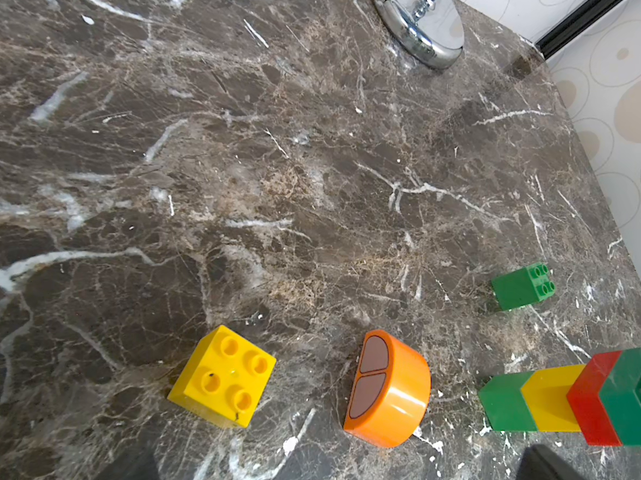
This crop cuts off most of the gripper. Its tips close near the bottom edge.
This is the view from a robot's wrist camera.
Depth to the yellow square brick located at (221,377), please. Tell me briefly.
Approximately 15.7 cm.
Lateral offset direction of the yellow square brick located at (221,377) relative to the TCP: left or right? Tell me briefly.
My answer: left.
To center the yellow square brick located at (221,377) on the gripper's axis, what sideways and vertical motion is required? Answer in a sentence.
Move 4.9 cm to the left and 2.5 cm down.
